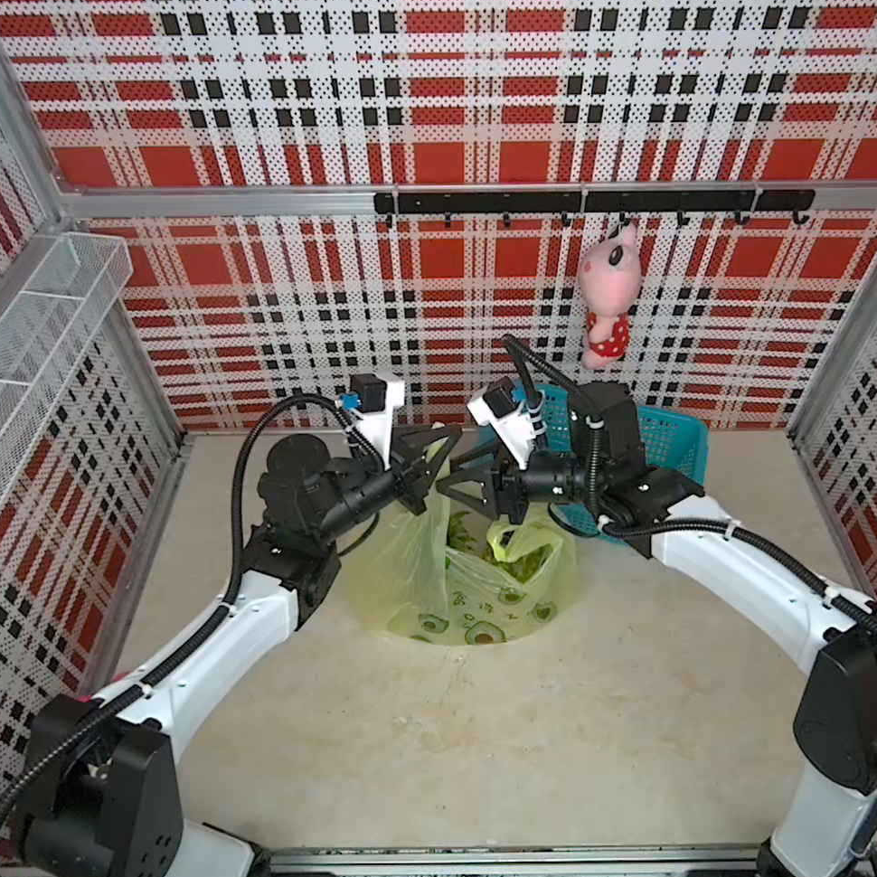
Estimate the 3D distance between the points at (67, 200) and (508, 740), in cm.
95.0
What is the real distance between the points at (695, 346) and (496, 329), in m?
0.350
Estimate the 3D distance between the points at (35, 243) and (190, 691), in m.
0.721
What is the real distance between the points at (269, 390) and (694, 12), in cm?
85.1
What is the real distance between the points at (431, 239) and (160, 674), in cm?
74.2
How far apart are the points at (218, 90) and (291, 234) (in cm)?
19.9
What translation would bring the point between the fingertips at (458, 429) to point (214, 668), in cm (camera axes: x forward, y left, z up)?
-23.3, 18.4, -20.4
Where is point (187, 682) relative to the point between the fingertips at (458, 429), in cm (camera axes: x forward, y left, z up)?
-25.4, 19.6, -20.9
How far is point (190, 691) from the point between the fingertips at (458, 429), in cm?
38.7
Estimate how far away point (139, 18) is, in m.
0.764
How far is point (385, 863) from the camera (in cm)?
81.4
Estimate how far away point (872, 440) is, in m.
1.075
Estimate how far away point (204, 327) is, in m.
1.107
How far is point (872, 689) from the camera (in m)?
0.465
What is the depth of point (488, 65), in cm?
79.9
